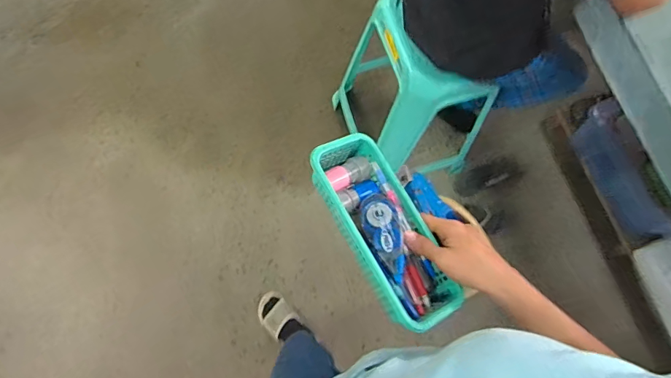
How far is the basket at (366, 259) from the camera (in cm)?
50.1
